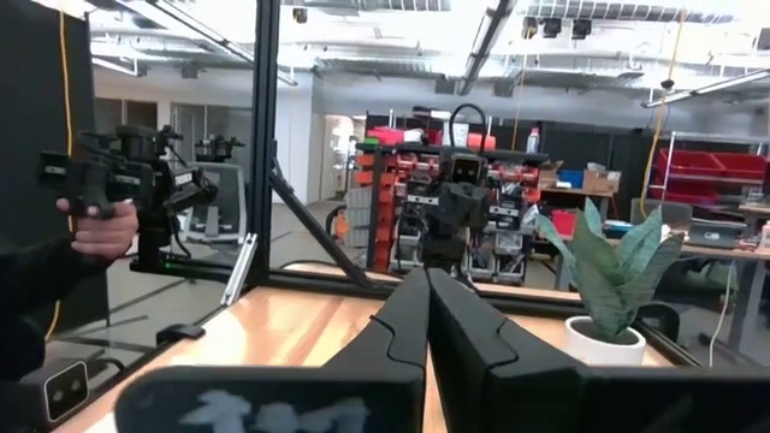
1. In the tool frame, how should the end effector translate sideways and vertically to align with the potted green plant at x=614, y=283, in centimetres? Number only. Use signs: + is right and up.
+25.9, -17.9
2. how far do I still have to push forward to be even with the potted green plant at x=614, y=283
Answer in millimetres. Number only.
307
